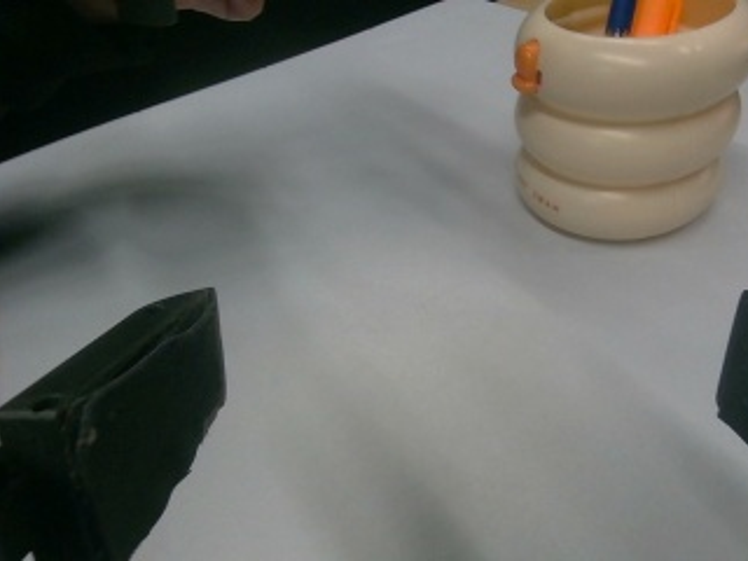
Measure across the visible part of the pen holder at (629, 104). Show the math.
Actual span ≈ 9.5 cm
Edge pixels: (517, 120), (737, 120)
Apparent span = 737 - 517 = 220 px
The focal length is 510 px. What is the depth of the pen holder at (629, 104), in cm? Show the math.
Distance = focal length * actual span / apparent span = 510 * 9.5 / 220 = 22.0 cm
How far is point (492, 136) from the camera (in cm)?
34.9
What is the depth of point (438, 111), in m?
0.388
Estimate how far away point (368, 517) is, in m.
0.176
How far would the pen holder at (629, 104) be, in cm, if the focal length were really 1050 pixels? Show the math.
Distance = focal length * actual span / apparent span = 1050 * 9.5 / 220 = 45.3 cm
